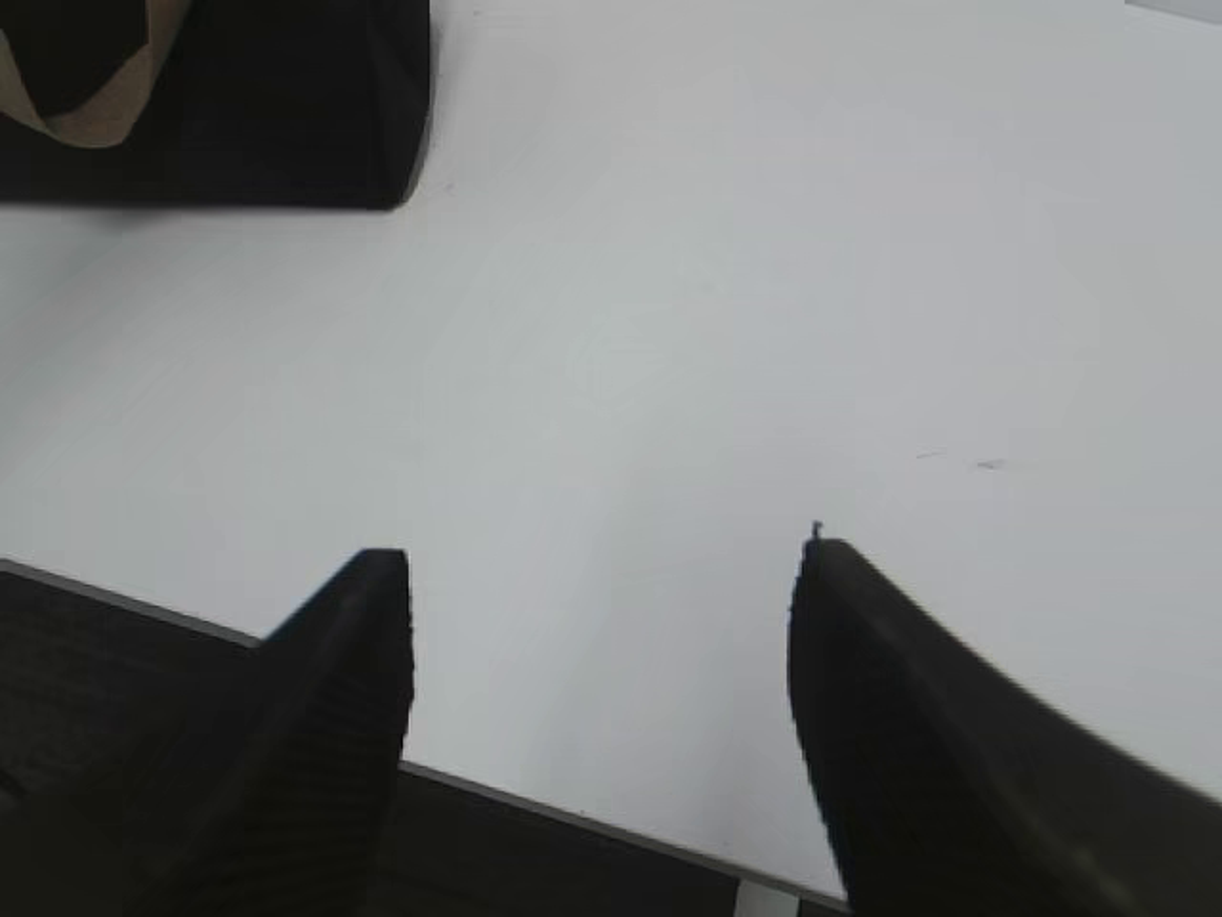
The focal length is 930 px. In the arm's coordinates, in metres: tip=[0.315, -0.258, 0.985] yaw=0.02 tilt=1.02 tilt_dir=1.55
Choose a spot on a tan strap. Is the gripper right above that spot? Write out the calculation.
Tan strap: at (104, 123)
Spot straight below the gripper: (548, 889)
Error right in the picture ≈ -0.188 m
Error up in the picture ≈ 0.276 m
Picture right, in the arm's axes = (cos(yaw), sin(yaw)) = (cos(0.02), sin(0.02)) = (1.000, 0.020)
Picture up, in the arm's axes = (-sin(yaw), cos(yaw)) = (-0.020, 1.000)
Move = error right × picture right + error up × picture up = -0.188 × (1.000, 0.020) + 0.276 × (-0.020, 1.000) = (-0.194, 0.272) m
Target = tip + move = (0.315, -0.258) + (-0.194, 0.272) = (0.121, 0.014) m
Distance to move = √((-0.194)² + 0.272²) = 0.334 m
Lined up (within 0.02 m)? 0.334 ≥ 0.02, so no
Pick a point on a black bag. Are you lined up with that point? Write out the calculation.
Black bag: at (260, 100)
Spot straight below the gripper: (548, 889)
Error right in the picture ≈ -0.129 m
Error up in the picture ≈ 0.296 m
Picture right, in the arm's axes = (cos(yaw), sin(yaw)) = (cos(0.02), sin(0.02)) = (1.000, 0.020)
Picture up, in the arm's axes = (-sin(yaw), cos(yaw)) = (-0.020, 1.000)
Move = error right × picture right + error up × picture up = -0.129 × (1.000, 0.020) + 0.296 × (-0.020, 1.000) = (-0.135, 0.293) m
Target = tip + move = (0.315, -0.258) + (-0.135, 0.293) = (0.180, 0.035) m
Distance to move = √((-0.135)² + 0.293²) = 0.323 m
Lined up (within 0.02 m)? 0.323 ≥ 0.02, so no
